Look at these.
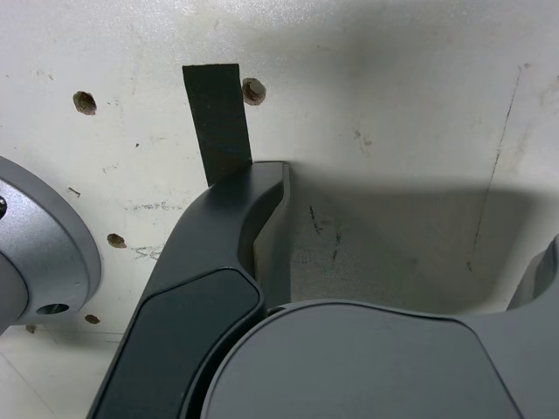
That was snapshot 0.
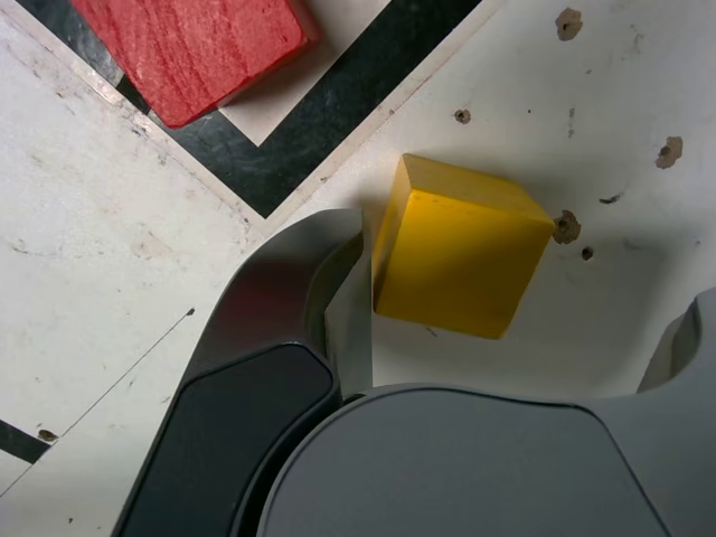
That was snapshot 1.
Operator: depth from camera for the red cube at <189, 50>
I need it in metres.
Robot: 0.100 meters.
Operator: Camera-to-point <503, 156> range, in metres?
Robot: 0.150 meters.
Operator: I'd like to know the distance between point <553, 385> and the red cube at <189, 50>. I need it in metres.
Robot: 0.191 meters.
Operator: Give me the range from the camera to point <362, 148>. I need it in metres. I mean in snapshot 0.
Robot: 0.123 meters.
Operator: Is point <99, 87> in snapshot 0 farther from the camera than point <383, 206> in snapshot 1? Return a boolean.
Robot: False
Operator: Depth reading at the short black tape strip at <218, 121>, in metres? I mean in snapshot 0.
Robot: 0.122 meters.
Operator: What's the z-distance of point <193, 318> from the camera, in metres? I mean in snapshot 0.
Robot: 0.066 meters.
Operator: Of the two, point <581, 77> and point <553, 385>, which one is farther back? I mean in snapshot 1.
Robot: Point <553, 385>.
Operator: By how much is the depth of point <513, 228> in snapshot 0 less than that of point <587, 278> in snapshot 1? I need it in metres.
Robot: 0.036 meters.
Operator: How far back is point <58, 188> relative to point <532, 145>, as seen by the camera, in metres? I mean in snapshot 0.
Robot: 0.028 meters.
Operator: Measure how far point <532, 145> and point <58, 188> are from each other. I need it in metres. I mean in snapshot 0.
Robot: 0.184 meters.
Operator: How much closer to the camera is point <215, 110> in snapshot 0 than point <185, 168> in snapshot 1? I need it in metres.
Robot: 0.034 meters.
